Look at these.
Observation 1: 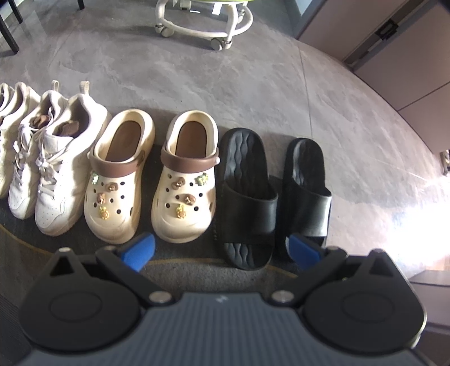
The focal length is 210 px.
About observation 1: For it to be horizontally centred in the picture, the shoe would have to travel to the right.
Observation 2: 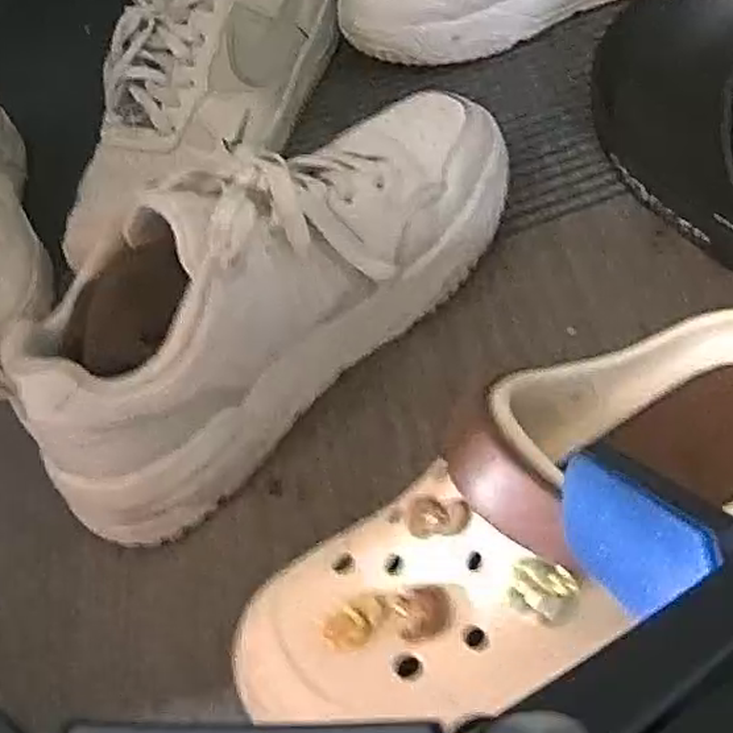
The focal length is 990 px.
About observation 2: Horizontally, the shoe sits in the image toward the left.
